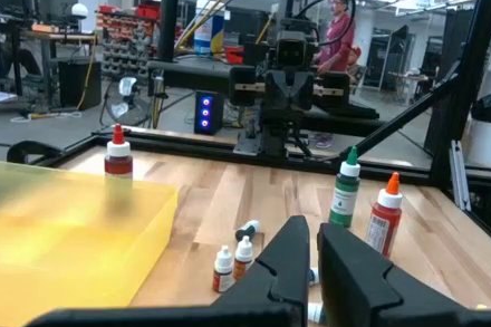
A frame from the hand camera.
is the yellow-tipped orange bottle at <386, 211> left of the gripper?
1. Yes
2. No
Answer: 2
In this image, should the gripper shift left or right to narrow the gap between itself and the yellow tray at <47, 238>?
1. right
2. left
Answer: 2
